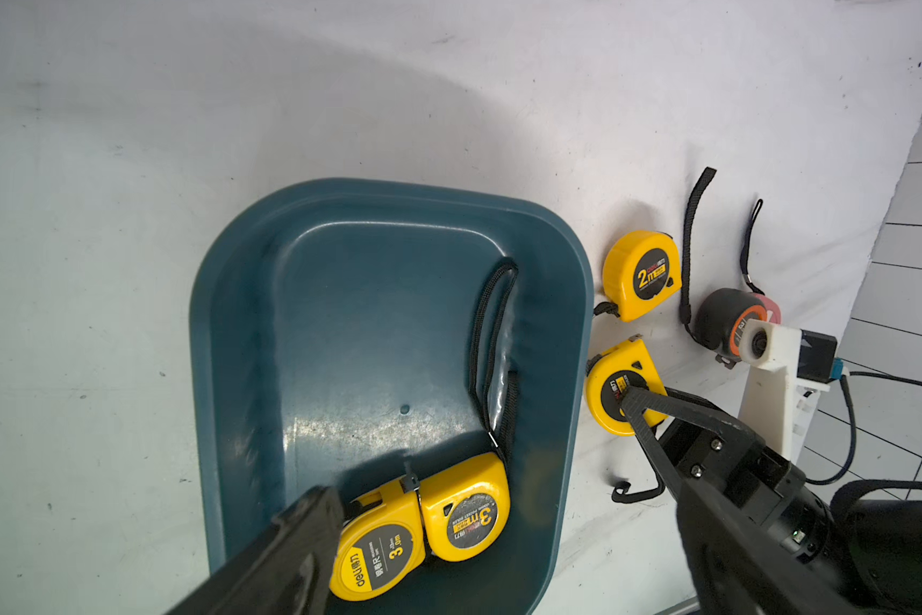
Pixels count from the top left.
Question: Measure the gap from the fingertips to the black-and-orange tape measure seen at x=724, y=318.
Answer: 0.289m in a straight line.

